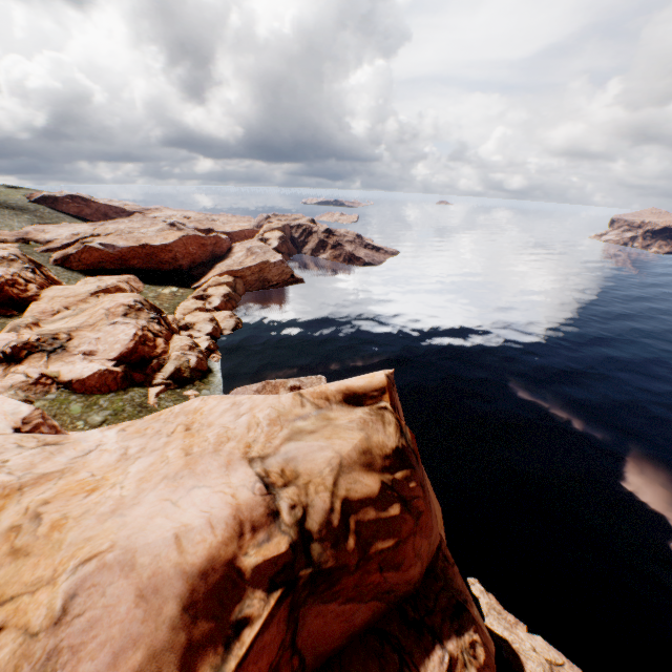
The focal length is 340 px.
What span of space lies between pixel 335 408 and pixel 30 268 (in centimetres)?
6651

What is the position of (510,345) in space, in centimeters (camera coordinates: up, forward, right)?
(-185, 6228, 3241)

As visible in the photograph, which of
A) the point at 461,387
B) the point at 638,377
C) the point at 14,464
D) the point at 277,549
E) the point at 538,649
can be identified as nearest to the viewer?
the point at 277,549

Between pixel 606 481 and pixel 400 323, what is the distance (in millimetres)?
41074

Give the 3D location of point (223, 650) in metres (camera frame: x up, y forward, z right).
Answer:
(-6.87, 7.34, -2.47)

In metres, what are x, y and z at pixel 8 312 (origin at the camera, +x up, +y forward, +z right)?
(3.44, 48.94, -47.64)

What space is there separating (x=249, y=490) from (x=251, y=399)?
4.30 meters

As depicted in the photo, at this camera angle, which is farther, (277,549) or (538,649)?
(538,649)

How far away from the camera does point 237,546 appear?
8.77 metres

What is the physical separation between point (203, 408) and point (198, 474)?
365 centimetres

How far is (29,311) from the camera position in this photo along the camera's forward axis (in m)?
49.8

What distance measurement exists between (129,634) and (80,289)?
6589 cm

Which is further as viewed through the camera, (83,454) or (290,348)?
(290,348)

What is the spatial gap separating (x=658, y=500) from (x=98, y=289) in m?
81.2

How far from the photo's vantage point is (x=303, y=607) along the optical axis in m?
9.10

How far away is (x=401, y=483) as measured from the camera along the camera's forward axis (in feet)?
40.4

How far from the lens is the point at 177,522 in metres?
8.77

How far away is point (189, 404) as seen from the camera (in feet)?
47.0

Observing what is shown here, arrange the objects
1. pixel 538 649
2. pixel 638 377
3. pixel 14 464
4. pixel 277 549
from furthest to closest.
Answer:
1. pixel 638 377
2. pixel 538 649
3. pixel 14 464
4. pixel 277 549

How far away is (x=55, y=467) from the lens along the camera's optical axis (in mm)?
10094

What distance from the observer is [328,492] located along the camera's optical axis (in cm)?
1091

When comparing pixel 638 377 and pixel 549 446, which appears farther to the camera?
pixel 638 377

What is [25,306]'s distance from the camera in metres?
51.9
